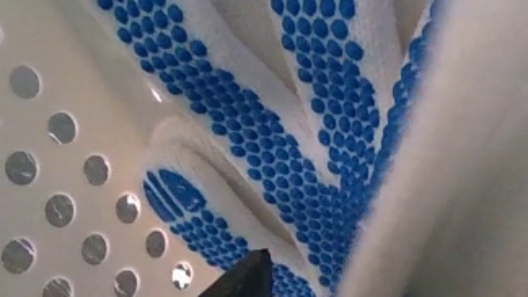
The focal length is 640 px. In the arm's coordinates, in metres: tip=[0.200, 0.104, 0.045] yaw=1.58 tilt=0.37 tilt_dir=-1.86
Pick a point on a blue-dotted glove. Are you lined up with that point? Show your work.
Blue-dotted glove: pixel (263, 26)
Where the gripper would land: (345, 251)
Offset right in the picture ≈ -0.017 m
Offset up in the picture ≈ 0.055 m
Picture right, in the arm's axes = (cos(yaw), sin(yaw)) = (cos(1.58), sin(1.58)) = (-0.009, 1.000)
Picture up, in the arm's axes = (-sin(yaw), cos(yaw)) = (-1.000, -0.009)
Move = offset right * picture right + offset up * picture up = -0.017 * (-0.009, 1.000) + 0.055 * (-1.000, -0.009) = (-0.055, -0.017) m
Target = tip + move = (0.200, 0.104) + (-0.055, -0.017) = (0.145, 0.087) m
Length of the move = sqrt((-0.055)^2 + (-0.017)^2) = 0.058 m
Lined up (within 0.02 m)? 0.058 >= 0.02, so no
